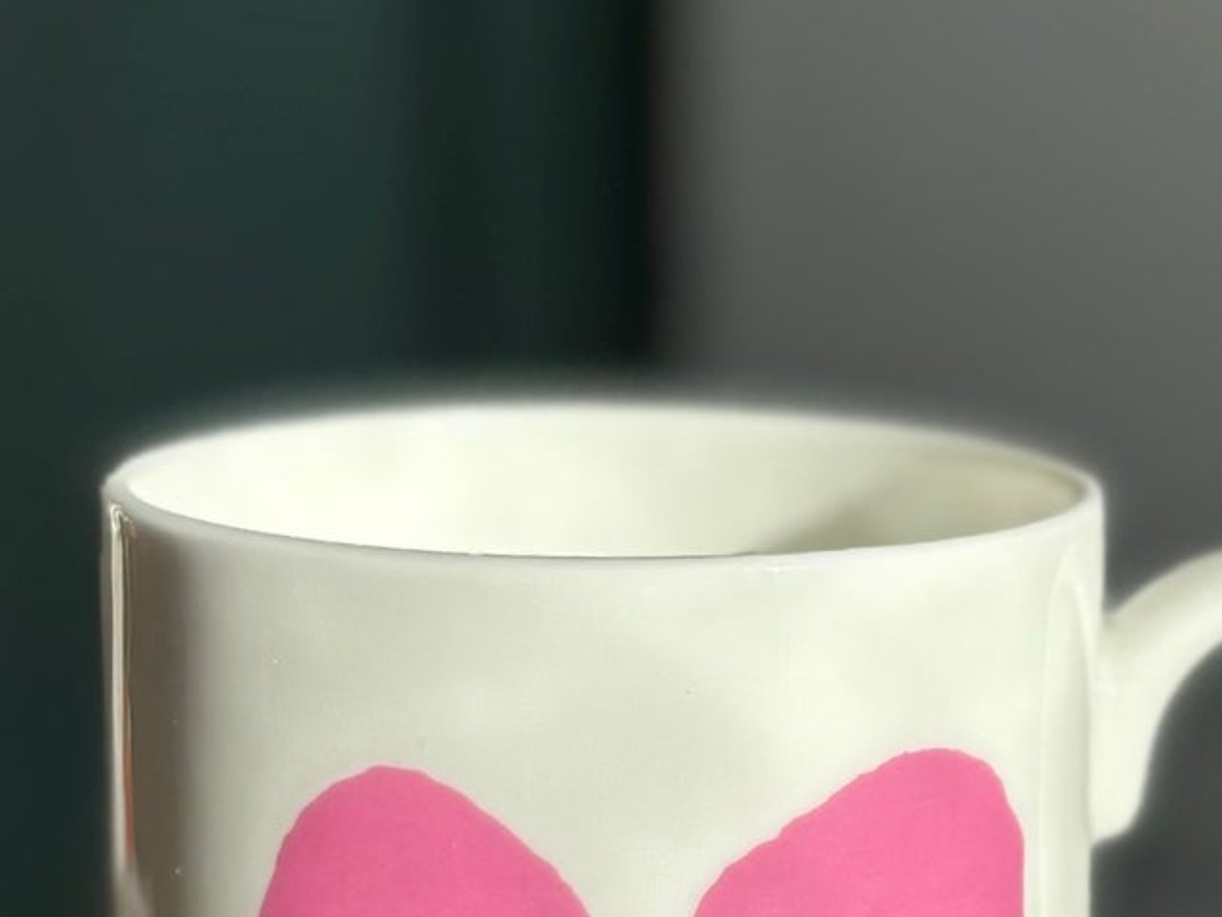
The mug rim at (612, 407) is at a depth of 0.366 m.
The spot at (1057, 79) is at a depth of 0.461 m.
The spot at (746, 117) is at a depth of 0.478 m.
